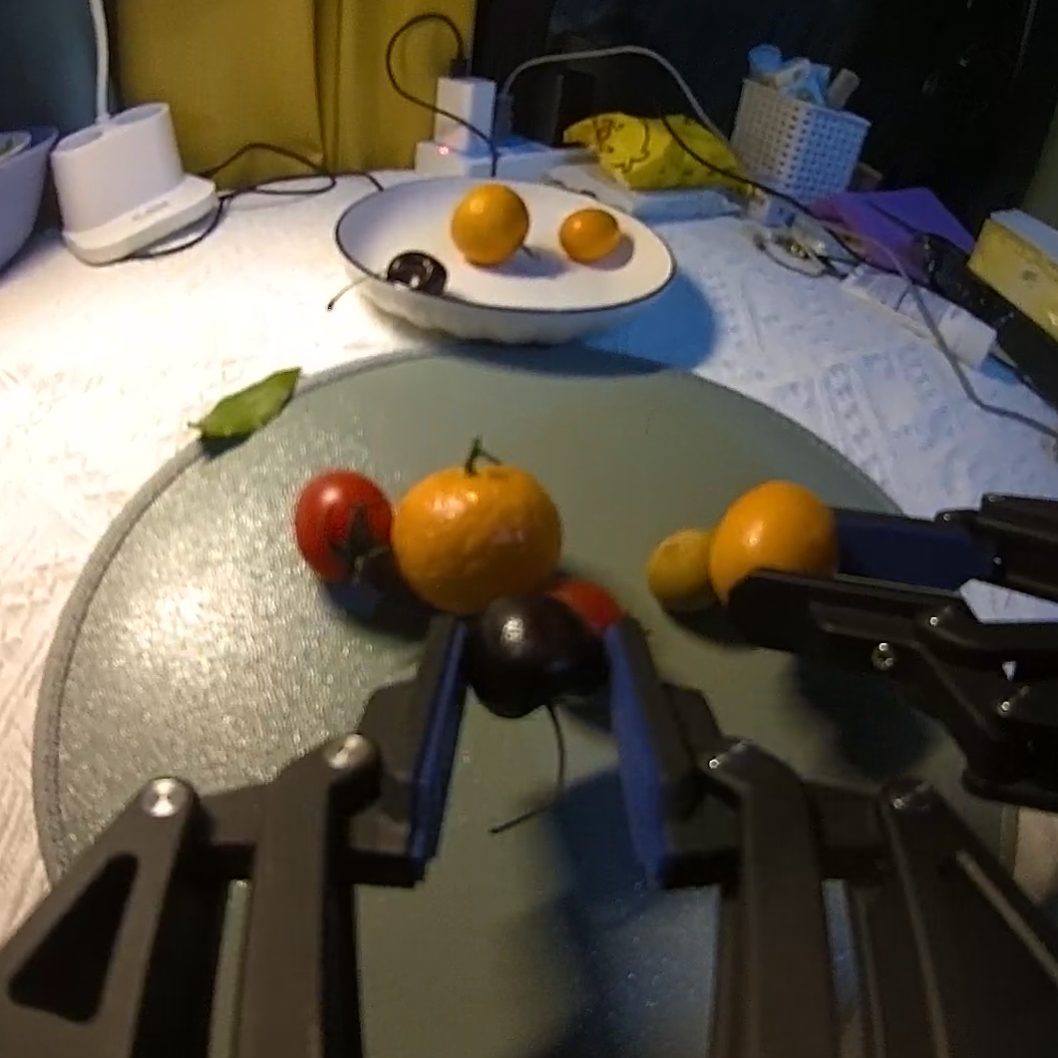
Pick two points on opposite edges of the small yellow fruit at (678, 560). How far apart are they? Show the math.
Real size: about 2.3 cm
Edges: (677, 531), (681, 611)
Apparent size = sqrt((681 - 677)^2 + (611 - 531)^2) = 80 px
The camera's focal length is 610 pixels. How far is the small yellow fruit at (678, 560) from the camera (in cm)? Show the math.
Depth = focal length * real size / apparent size = 610 * 2.3 / 80 = 17.5 cm
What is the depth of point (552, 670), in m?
0.111
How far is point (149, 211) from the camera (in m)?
0.307
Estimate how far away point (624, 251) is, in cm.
33.8
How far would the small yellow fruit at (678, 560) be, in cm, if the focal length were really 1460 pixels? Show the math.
Depth = focal length * real size / apparent size = 1460 * 2.3 / 80 = 42.0 cm
